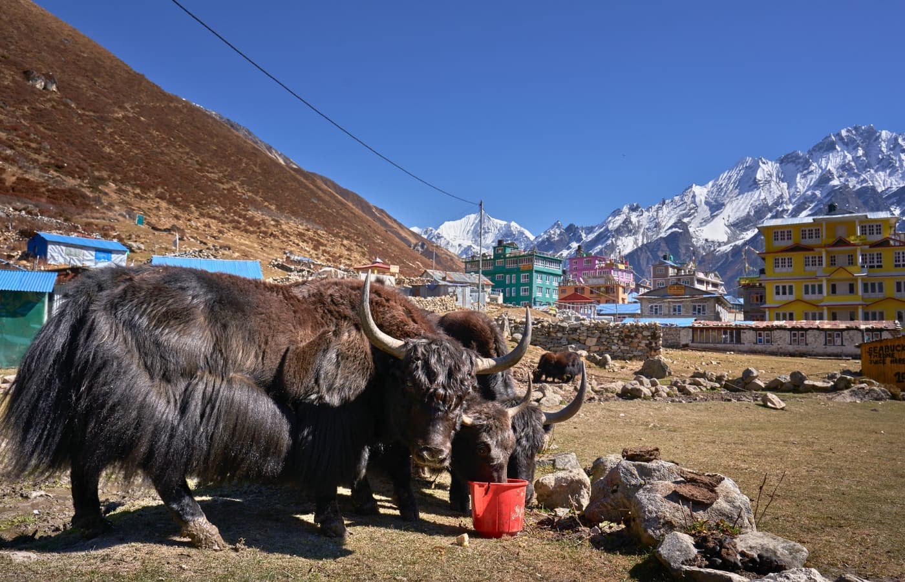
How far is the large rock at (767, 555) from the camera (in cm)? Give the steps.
Opposite edges: (741, 560), (805, 547)
Actual size ≈ 32.2 cm
Size in pixels = √((805 − 741)² + (560 − 547)²) = 65 px
Focal length ≈ 570 px
Depth = focal length × actual size / size in pixels = 570 × 32.2 / 65 = 282.4 cm
